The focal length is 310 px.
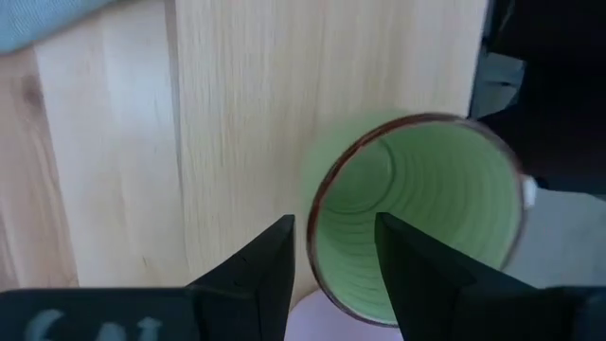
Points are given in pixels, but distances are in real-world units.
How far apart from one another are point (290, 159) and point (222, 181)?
0.048 metres

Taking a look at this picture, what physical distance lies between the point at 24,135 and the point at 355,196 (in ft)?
0.806

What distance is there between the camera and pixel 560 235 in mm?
1190

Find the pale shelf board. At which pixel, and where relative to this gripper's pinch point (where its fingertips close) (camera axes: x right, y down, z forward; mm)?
(237, 113), offset (-55, -58, 88)

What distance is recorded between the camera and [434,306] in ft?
0.220

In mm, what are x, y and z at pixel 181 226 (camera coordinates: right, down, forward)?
(-105, 45, 257)

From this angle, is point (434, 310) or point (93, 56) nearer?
point (434, 310)

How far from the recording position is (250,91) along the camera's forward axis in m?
0.196

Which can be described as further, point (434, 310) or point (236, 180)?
point (236, 180)

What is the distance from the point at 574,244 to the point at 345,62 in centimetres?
149.7

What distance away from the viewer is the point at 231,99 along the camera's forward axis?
19.5 centimetres

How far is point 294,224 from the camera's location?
0.102m

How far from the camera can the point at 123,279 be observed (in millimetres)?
261

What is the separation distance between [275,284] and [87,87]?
0.763 ft

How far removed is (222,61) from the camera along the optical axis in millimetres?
189

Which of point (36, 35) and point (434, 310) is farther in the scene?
point (36, 35)

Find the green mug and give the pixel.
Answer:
[427,208]

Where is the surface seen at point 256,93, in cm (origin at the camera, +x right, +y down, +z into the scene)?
(-3.2, -5.1, 19.7)

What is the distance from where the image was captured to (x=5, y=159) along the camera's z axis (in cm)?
22.5
